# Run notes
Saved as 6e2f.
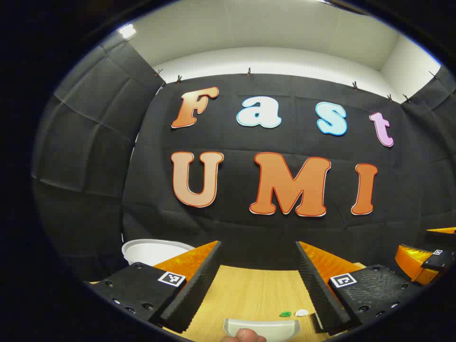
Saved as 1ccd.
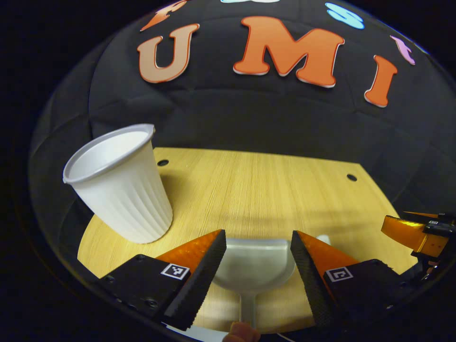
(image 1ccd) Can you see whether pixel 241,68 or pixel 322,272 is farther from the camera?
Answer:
Comparing how far pixel 241,68 and pixel 322,272 are from the camera, the farther is pixel 241,68.
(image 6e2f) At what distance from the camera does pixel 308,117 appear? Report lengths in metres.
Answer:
The camera sees pixel 308,117 at a depth of 0.637m.
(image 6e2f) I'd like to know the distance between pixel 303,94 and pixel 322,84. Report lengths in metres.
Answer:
The segment joining pixel 303,94 and pixel 322,84 has a length of 0.196m.
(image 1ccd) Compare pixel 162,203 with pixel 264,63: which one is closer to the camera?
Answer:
Between pixel 264,63 and pixel 162,203, the nearer to the camera turns out to be pixel 162,203.
